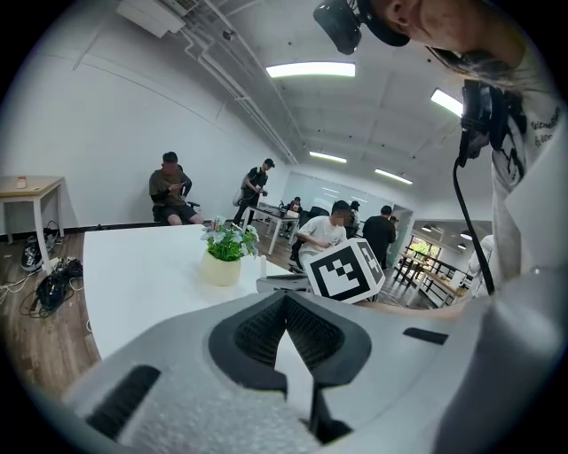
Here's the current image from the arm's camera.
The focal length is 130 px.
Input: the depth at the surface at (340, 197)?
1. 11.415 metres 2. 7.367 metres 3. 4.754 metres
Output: 3. 4.754 metres
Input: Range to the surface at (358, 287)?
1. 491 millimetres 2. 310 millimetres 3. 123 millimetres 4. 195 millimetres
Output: 3. 123 millimetres
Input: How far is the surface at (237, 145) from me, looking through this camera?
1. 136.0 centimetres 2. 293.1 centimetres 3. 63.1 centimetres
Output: 2. 293.1 centimetres
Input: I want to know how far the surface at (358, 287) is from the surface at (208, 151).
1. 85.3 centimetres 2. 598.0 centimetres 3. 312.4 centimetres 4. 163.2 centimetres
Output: 3. 312.4 centimetres
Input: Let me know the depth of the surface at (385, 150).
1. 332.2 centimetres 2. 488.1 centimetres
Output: 1. 332.2 centimetres
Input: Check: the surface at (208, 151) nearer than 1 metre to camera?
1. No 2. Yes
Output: 1. No
